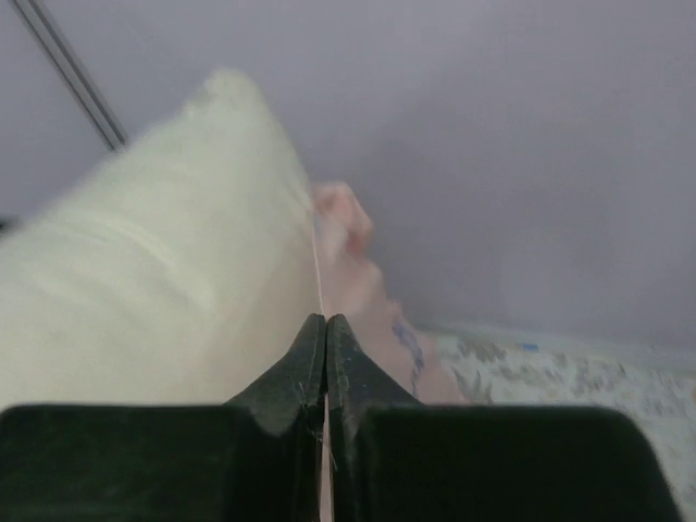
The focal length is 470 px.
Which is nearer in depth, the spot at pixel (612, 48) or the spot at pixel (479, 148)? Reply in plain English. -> Going with the spot at pixel (612, 48).
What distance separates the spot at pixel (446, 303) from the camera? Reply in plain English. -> Somewhere near 80.2 centimeters.
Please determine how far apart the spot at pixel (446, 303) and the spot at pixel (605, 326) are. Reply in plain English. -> ~23.6 centimeters
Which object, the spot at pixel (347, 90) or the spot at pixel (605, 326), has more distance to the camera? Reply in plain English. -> The spot at pixel (605, 326), I'd say.
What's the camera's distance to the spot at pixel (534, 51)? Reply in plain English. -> Around 48.0 centimeters.
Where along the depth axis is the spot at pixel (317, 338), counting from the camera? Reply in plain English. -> Roughly 11.6 centimeters from the viewpoint.
